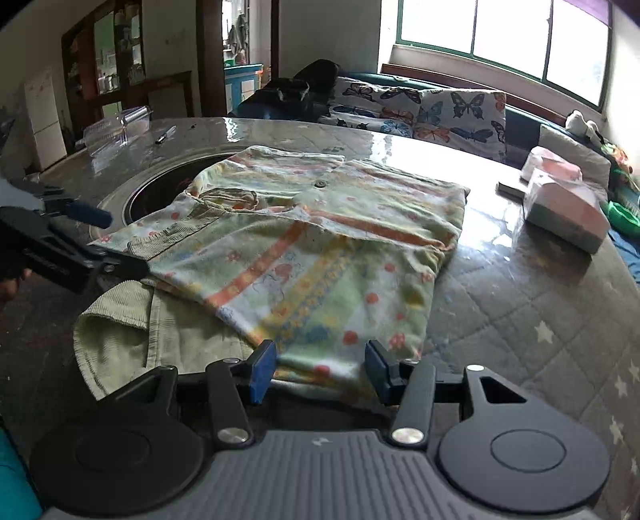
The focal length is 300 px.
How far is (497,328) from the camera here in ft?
0.622

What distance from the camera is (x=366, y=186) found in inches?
13.44

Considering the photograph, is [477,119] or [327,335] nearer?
[327,335]

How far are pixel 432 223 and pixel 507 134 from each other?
5.921ft

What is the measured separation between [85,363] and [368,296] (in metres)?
0.187

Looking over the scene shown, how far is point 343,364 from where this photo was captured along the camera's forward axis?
15.9cm

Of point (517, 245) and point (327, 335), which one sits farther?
point (517, 245)

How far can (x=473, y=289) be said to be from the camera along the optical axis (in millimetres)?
219

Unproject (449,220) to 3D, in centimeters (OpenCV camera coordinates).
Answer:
(13.2, -5.8, 28.0)

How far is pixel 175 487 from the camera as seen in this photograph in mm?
37

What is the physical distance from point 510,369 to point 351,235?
6.71 inches

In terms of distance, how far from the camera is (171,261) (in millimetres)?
210

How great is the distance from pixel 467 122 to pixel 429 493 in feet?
6.320

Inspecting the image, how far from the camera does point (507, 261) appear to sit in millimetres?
249

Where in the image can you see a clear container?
(115, 128)

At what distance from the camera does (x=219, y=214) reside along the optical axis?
0.262m

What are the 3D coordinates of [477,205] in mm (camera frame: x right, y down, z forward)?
(201, -92, 333)
